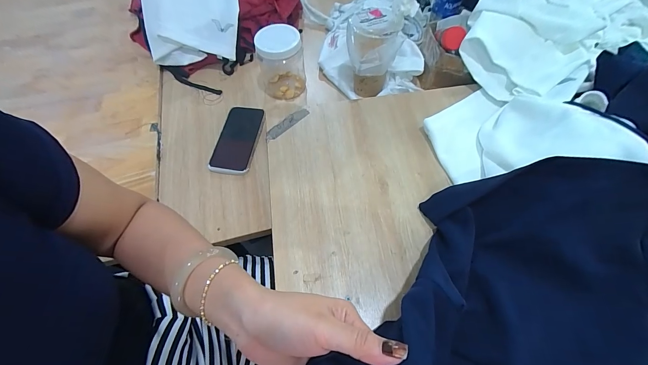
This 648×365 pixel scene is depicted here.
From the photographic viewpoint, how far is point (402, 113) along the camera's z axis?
552 mm

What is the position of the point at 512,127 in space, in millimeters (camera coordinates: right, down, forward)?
(309, -90, 465)

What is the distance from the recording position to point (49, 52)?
2.339ft

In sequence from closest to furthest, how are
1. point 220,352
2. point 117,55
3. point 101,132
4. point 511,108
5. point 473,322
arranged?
point 473,322 → point 220,352 → point 511,108 → point 101,132 → point 117,55

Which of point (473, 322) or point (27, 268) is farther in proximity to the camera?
point (473, 322)

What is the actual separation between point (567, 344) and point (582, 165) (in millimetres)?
213

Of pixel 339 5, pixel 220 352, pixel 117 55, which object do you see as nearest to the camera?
pixel 220 352

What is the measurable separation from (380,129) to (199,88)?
43.2cm

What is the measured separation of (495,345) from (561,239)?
6.19 inches

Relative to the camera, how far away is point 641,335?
308 mm

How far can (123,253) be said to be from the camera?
30.4cm

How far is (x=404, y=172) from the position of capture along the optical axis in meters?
0.493

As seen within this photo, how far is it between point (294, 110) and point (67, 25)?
0.722 metres

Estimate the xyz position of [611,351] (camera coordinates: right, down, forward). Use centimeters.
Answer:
(31.4, 18.4, 31.0)

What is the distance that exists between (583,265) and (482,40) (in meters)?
0.401

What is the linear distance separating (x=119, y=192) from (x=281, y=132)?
0.943 ft

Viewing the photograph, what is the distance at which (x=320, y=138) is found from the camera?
1.729ft

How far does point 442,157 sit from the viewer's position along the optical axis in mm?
497

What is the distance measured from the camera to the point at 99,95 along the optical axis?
0.641m

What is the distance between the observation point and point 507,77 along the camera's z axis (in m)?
0.533

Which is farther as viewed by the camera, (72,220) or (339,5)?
(339,5)

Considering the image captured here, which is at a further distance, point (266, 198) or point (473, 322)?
point (266, 198)

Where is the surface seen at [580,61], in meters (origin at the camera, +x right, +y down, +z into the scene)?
(0.454, -0.214, 0.502)
